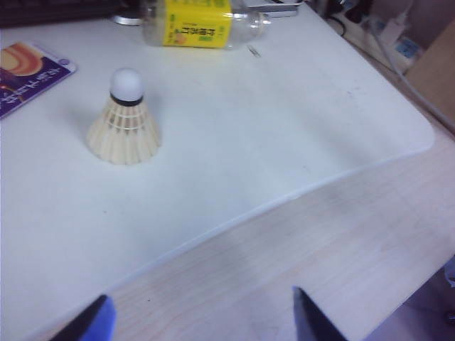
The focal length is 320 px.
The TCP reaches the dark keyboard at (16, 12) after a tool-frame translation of 229 mm to the left, 62 mm up and 321 mm forward.
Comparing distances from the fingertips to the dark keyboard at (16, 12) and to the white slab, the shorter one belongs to the white slab.
